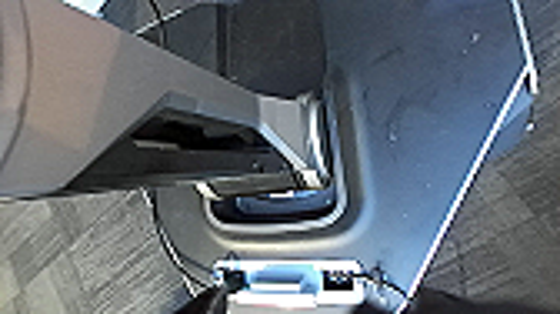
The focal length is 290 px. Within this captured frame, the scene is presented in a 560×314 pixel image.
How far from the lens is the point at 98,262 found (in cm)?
100.5

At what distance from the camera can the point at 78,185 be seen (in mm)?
119

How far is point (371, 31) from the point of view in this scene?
40.7 cm

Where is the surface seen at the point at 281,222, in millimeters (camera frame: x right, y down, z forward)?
(14, 88, 413)

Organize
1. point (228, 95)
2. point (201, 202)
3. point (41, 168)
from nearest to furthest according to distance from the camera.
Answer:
point (41, 168) < point (228, 95) < point (201, 202)

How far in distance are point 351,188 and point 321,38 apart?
247 mm

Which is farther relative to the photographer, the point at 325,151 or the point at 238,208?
the point at 238,208

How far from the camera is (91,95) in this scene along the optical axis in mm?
117

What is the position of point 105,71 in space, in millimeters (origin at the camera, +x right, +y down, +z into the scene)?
(-71, -37, 123)

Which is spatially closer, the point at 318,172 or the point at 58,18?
the point at 58,18

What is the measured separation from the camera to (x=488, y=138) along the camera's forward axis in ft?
1.095

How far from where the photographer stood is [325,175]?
1.158 ft

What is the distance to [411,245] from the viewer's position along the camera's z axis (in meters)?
0.353

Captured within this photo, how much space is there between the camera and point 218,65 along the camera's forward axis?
0.513 m

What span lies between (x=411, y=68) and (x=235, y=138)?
265 mm

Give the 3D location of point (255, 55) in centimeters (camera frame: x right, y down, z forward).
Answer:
(-3.0, -18.6, 51.8)

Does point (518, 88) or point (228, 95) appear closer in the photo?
point (228, 95)

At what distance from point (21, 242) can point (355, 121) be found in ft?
4.655

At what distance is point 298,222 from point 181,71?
0.894 ft

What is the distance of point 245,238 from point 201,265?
0.304 ft

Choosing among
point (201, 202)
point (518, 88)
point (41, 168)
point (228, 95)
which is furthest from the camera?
point (201, 202)

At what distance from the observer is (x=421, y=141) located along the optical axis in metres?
0.363

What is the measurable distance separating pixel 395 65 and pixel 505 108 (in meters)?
0.135
